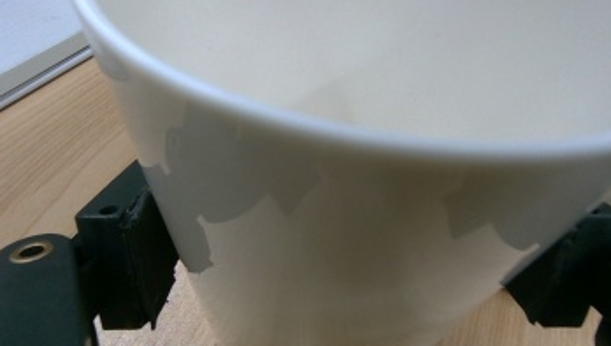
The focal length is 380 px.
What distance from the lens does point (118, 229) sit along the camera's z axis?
0.067 meters

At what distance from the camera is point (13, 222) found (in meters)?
0.135

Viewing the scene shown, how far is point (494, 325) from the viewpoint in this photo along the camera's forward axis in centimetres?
12.1

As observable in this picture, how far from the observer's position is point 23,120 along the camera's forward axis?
6.69 inches

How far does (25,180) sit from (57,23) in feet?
0.331

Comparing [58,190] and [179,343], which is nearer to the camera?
[179,343]

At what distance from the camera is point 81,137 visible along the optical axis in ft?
0.541

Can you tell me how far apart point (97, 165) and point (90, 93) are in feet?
0.168

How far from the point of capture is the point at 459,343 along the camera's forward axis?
0.382 feet

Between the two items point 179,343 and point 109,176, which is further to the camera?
point 109,176

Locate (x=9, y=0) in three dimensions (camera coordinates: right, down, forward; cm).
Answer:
(-16.8, -9.8, 21.4)

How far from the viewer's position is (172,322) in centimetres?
11.6

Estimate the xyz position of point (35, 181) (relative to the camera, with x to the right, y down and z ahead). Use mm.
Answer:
(-106, 3, 147)

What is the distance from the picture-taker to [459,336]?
4.64 inches

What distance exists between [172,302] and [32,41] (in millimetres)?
158

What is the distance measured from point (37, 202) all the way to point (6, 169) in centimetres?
2.5

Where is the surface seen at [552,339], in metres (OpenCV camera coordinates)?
(0.078, 0.053, 0.119)

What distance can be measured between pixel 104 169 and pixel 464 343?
14.6 centimetres

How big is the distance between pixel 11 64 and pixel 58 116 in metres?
0.033

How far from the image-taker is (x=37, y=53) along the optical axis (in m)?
0.181
